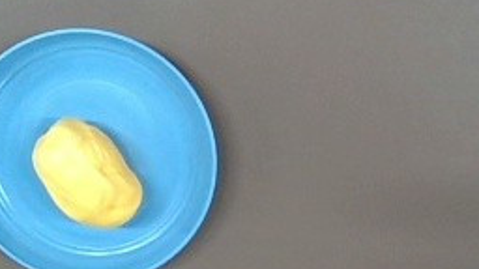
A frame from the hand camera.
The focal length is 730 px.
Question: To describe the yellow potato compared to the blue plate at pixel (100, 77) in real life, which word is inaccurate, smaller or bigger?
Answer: bigger

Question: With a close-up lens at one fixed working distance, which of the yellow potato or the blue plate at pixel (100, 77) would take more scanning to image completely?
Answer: the blue plate

